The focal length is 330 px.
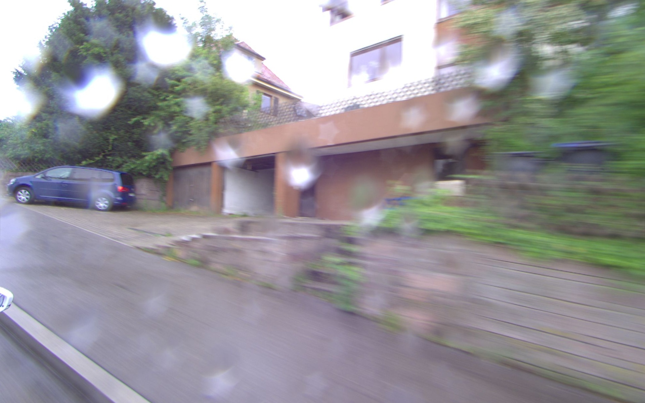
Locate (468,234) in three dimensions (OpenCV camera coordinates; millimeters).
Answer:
(1509, 238, 3467)

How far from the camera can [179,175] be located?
15.8m

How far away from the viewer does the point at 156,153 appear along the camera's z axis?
47.3 ft

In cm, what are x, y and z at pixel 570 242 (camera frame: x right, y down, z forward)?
(228, 29, 307)

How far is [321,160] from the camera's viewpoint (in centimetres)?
1270

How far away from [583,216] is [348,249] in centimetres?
308

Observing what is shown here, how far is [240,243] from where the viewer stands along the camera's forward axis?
521 centimetres

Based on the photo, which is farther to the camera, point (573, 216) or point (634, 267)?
point (573, 216)

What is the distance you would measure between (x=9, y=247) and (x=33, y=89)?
11420 mm

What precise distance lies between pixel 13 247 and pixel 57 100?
10355mm

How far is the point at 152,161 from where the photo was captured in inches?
579

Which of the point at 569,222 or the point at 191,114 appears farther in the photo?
the point at 191,114

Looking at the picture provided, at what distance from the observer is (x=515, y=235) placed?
10.9 feet

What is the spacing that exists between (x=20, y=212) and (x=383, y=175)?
1145 centimetres

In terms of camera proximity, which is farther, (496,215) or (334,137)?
(334,137)

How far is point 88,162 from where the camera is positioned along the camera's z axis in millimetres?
13267

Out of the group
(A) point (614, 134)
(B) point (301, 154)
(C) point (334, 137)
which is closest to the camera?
(A) point (614, 134)

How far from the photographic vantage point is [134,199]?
555 inches

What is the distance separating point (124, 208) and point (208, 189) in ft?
12.7

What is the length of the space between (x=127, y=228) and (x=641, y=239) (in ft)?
34.2

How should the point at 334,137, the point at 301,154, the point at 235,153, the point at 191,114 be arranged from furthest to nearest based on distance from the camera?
the point at 191,114 > the point at 235,153 > the point at 301,154 > the point at 334,137

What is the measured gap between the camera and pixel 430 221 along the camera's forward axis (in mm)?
3665

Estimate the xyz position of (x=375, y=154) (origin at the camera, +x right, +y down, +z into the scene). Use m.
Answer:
(1.77, -1.85, 11.34)
